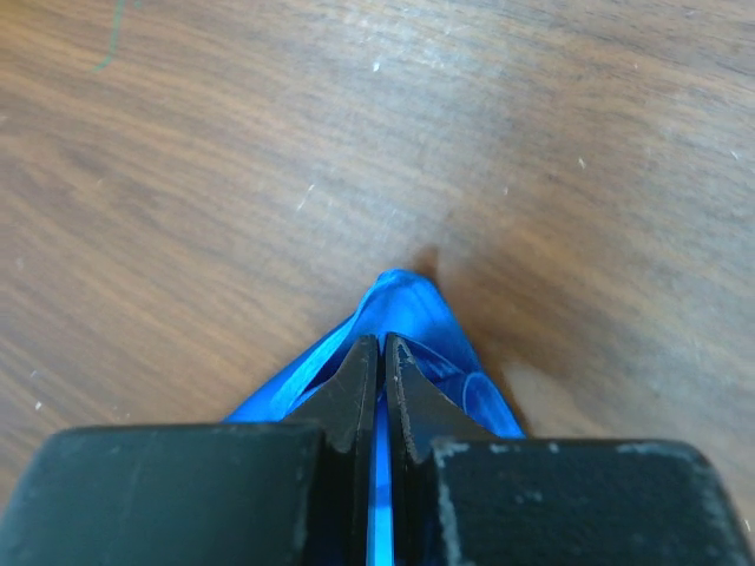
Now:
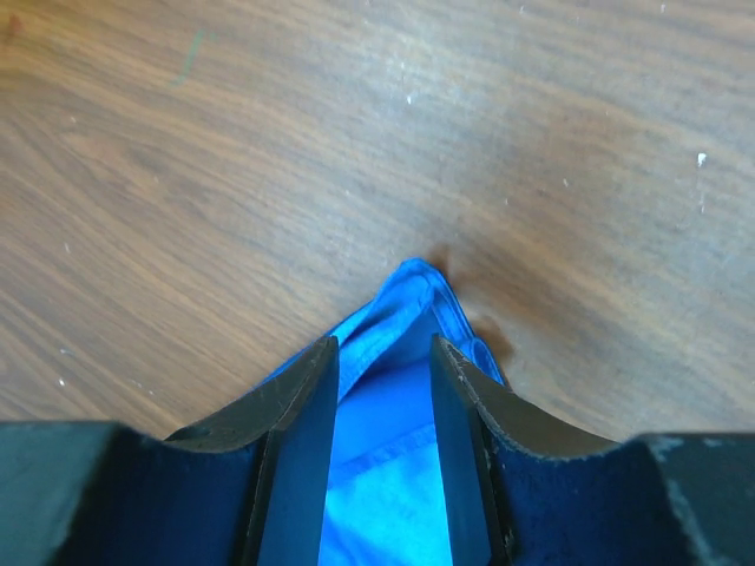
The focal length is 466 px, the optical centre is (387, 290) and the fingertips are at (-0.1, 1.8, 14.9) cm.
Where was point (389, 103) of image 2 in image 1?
[353, 72]
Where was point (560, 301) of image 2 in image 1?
[581, 312]
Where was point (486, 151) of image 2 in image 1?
[477, 127]
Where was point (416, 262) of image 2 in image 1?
[397, 274]
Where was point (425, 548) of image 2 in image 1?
out of view
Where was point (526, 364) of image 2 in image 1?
[539, 387]
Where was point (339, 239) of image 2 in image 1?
[307, 245]
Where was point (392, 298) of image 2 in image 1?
[374, 314]
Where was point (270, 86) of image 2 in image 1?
[210, 62]
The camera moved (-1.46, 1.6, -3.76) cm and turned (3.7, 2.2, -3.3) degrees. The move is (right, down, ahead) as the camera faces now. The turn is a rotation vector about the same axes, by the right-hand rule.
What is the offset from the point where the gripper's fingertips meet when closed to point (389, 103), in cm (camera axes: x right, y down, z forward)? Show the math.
Match in image 1: (353, 72)
Lens distortion: small
With the camera's turn undone = (353, 72) rotated by (-3.7, -2.2, 3.3) degrees = (348, 105)
Shift in x = 348 - 389 = -41 px
Pixels from centre = 348 - 387 = -39 px
Depth = (focal length × move right - pixels from centre × move ahead) / shift = (466 × (-1.46) - (-39) × (-3.76)) / (-41) = (-680.36 - 146.64) / (-41) = -827 / (-41) = 20.2 cm
Right of the camera = (x - centre x) × depth / focal length = (389 - 387) × 20.2 / 466 = 0.1 cm
Down from the camera = (y - centre y) × depth / focal length = (103 - 290) × 20.2 / 466 = -8.1 cm
Offset = (right, down, depth) - fingertips = (0.1, -8.1, 20.2) - (-0.1, 1.8, 14.9) = (0.2, -9.9, 5.3) cm
Between the fingers? no
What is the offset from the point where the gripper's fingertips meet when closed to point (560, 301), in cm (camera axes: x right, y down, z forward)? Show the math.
Match in image 1: (581, 312)
Lens distortion: small
With the camera's turn undone = (581, 312) rotated by (-3.7, -2.2, 3.3) degrees = (559, 352)
Shift in y = 352 - 301 = 51 px
Pixels from centre = 352 - 290 = 62 px
Depth = (focal length × move down - pixels from centre × move ahead) / shift = (466 × 1.6 - 62 × (-3.76)) / 51 = (745.6 - (-233.12)) / 51 = 978.72 / 51 = 19.2 cm
Right of the camera = (x - centre x) × depth / focal length = (560 - 387) × 19.2 / 466 = 7.1 cm
Down from the camera = (y - centre y) × depth / focal length = (301 - 290) × 19.2 / 466 = 0.5 cm
Offset = (right, down, depth) - fingertips = (7.1, 0.5, 19.2) - (-0.1, 1.8, 14.9) = (7.2, -1.3, 4.3) cm
Between the fingers? no
